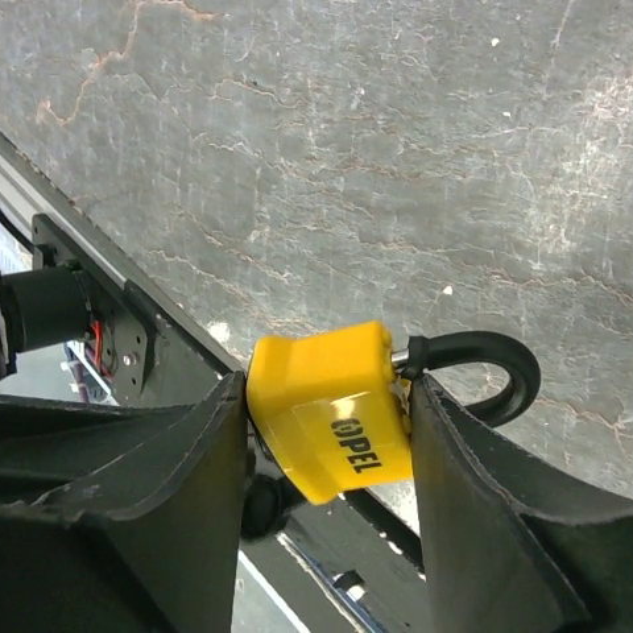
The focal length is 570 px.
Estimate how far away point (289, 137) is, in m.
0.287
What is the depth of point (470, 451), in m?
0.092
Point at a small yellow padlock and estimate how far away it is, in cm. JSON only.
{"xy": [325, 396], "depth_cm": 13.5}
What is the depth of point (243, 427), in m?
0.128
